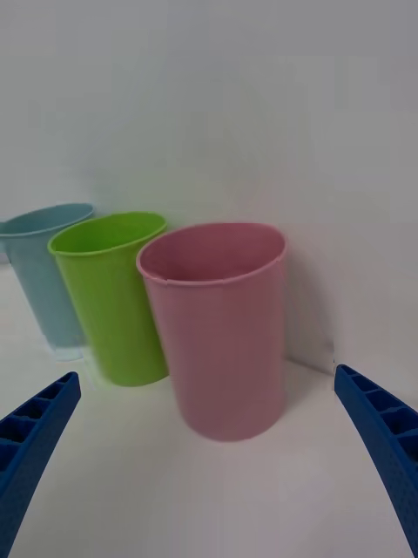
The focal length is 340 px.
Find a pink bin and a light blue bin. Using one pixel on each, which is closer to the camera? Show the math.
Pink bin: pixel (218, 331), depth ≈ 33.0 cm
Light blue bin: pixel (48, 270), depth ≈ 53.2 cm
Compare the depths: 33.0 < 53.2
Answer: pink bin
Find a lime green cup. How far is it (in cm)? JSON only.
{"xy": [113, 296], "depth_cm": 43.4}
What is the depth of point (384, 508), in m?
0.320
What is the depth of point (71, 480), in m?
0.383
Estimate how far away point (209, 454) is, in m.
0.393
